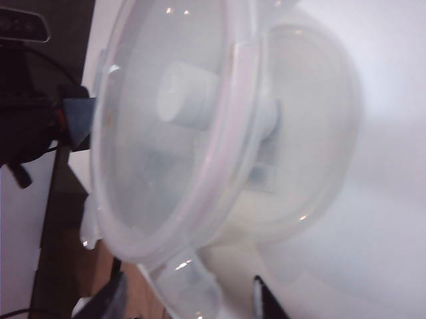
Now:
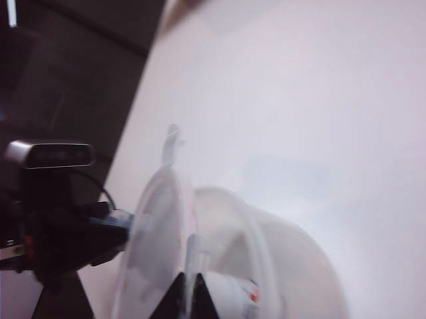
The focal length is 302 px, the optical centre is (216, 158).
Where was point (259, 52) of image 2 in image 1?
out of view
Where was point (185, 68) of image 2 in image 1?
out of view
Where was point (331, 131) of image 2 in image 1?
out of view
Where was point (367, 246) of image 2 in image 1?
[369, 17]
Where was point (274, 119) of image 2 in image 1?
out of view
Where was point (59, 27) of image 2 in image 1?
out of view
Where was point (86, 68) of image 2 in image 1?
out of view
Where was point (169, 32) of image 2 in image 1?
out of view
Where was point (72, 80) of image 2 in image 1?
out of view
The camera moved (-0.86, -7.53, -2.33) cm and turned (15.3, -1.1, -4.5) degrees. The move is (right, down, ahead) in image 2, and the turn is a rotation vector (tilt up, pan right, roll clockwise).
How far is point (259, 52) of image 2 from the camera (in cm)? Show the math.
Match in image 1: out of view, so can't triangulate
Depth by eye ≈ 35.8 cm
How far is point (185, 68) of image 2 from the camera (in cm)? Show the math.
Match in image 1: out of view, so can't triangulate
Depth by eye ≈ 56.7 cm
